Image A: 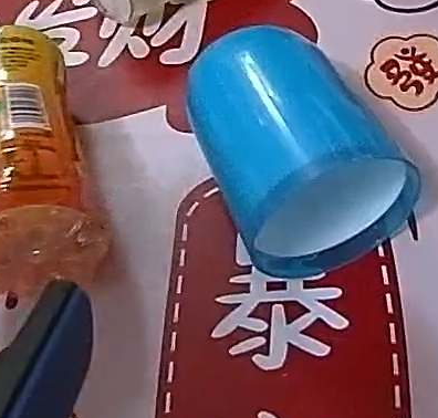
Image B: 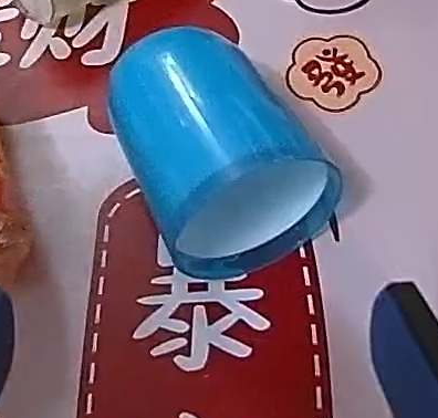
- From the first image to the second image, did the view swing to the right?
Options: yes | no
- yes
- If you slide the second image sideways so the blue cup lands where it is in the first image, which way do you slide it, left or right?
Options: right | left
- right
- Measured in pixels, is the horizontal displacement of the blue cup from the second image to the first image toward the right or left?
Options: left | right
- right
